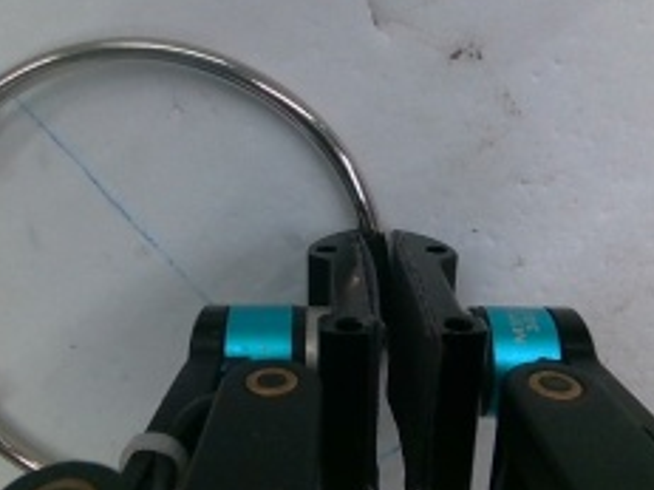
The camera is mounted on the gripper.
Tell me how far into the scene the surface at x=41, y=403 sits, measured from the camera.
a: 7.3 in
b: 11.5 in
c: 4.6 in
d: 18.0 in
Answer:
c
how far apart the surface at x=41, y=403 and the surface at x=92, y=273
a: 2.0 in
b: 1.2 in
Answer:
b
What's the range from the camera to the surface at x=465, y=278?
a: 6.7 in
b: 2.6 in
c: 4.2 in
Answer:
c
More than 2 in between the camera and the surface at x=397, y=188?
a: No
b: Yes
Answer:
b
Estimate the camera's range to the surface at x=233, y=179.
a: 4.1 in
b: 2.1 in
Answer:
a
